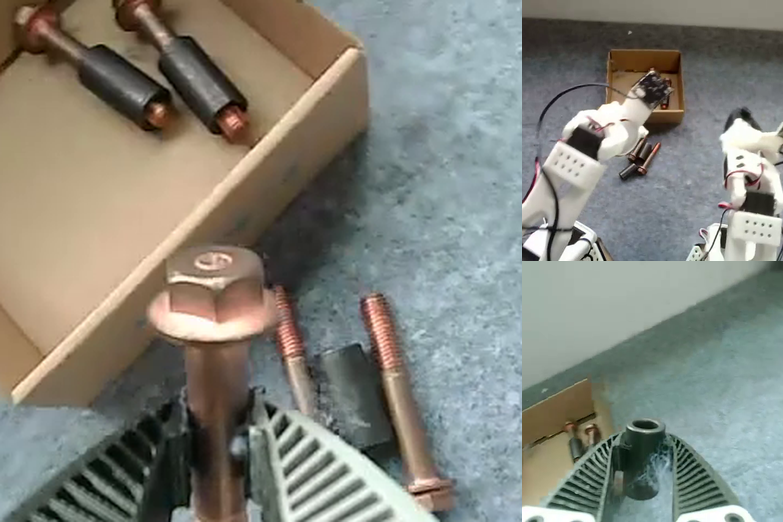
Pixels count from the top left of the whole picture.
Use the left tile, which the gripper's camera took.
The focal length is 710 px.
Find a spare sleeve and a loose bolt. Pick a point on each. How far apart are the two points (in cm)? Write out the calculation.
Spare sleeve: pixel (352, 395), depth ≈ 23.2 cm
Loose bolt: pixel (396, 395), depth ≈ 23.4 cm
Gap across the image ≈ 1.5 cm
Depth gap = 23.4 - 23.2 = 0.2 cm
Straight-line distance = sqrt(gap across the image^2 + depth gap^2) = sqrt(1.5^2 + 0.2^2) = 1.5 cm
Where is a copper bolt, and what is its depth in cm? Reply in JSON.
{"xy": [210, 302], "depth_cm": 11.1}
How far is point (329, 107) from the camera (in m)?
0.221
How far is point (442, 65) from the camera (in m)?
0.257
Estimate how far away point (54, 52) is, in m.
0.280
